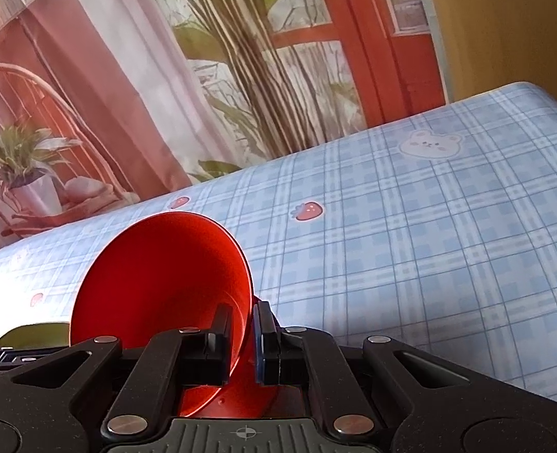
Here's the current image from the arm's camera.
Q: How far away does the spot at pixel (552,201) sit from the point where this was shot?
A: ~0.239 metres
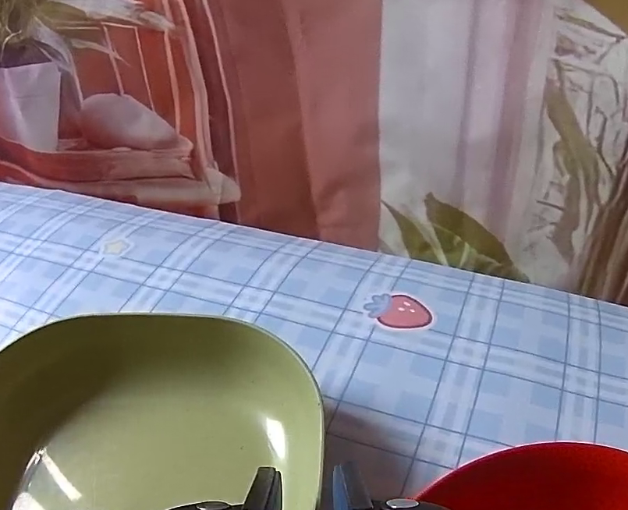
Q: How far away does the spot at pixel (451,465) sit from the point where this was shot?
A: ~0.200 metres
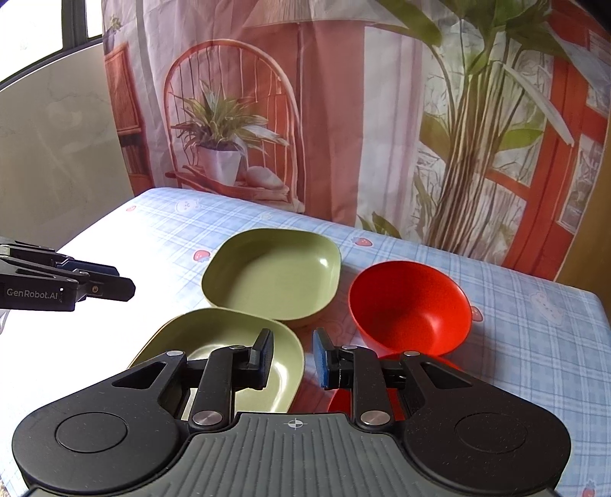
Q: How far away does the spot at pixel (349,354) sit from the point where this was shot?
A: ~0.095 metres
